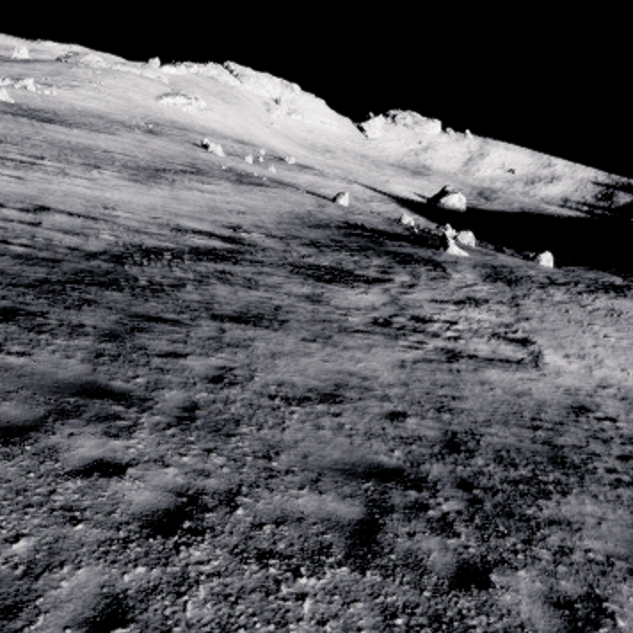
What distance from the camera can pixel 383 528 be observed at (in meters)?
7.10

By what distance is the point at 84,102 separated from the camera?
237 ft

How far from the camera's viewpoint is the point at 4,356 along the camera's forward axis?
808cm

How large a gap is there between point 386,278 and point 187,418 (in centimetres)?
1783

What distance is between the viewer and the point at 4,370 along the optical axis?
765 cm

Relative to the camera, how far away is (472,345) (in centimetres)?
1895

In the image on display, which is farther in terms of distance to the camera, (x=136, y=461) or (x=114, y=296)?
(x=114, y=296)

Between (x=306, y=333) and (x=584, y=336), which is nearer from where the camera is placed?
(x=306, y=333)

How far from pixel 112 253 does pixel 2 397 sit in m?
9.81

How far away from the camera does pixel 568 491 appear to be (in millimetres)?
10024

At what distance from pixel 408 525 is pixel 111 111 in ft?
256

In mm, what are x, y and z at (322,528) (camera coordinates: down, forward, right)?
(2283, 6668, 13)

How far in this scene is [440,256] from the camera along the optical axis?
32210 millimetres

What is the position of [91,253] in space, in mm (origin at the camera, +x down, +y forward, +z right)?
(-1807, 15391, -6429)

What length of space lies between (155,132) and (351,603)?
69.6m

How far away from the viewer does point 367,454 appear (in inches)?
352

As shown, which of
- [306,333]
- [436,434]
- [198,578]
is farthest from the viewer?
[306,333]

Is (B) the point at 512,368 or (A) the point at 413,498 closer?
(A) the point at 413,498

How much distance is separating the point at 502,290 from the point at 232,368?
1942 cm

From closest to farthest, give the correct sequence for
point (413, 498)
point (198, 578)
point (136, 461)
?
point (198, 578) → point (136, 461) → point (413, 498)

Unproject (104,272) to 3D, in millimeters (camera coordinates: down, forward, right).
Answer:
(-1137, 14056, -5510)

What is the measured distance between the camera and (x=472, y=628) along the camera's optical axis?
19.6 ft

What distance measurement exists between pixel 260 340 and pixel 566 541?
6.61 meters
